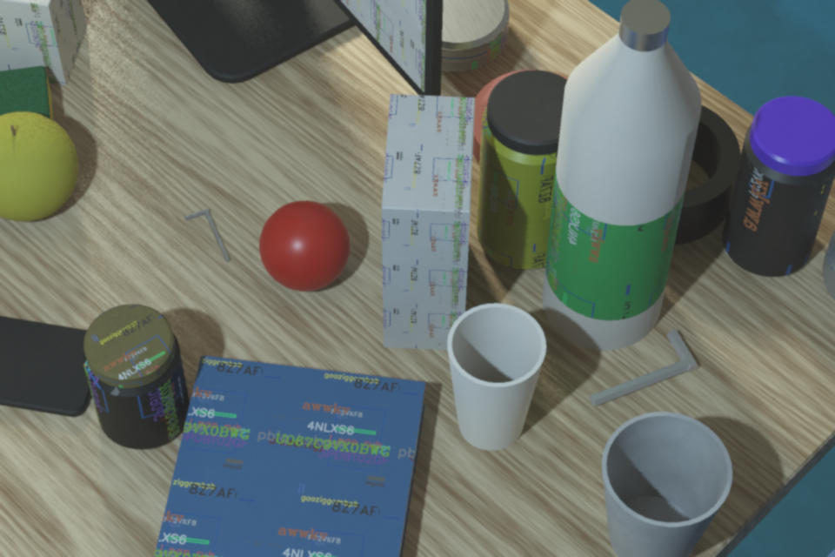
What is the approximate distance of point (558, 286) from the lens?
1358mm

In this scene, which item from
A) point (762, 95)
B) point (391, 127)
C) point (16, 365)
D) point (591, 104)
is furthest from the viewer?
point (762, 95)

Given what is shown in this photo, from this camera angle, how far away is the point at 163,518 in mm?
1278

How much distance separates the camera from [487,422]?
1.305 meters

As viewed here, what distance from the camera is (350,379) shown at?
133.9 centimetres

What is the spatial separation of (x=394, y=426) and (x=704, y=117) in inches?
13.85

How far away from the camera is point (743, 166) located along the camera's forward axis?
4.452 ft

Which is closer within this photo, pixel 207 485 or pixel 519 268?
pixel 207 485

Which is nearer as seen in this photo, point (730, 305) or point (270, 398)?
point (270, 398)

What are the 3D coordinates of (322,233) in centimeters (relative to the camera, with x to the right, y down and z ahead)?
(-6.8, -3.2, 137.3)

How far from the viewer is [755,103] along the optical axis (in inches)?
99.72

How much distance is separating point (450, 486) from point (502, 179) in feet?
0.713

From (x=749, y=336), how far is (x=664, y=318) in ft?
0.207

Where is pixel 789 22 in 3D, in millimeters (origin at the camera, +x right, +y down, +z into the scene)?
(508, -350, 2614)

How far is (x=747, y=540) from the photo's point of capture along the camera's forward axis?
2.172 metres

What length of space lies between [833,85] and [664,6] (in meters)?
1.447

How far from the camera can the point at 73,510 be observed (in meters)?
1.317
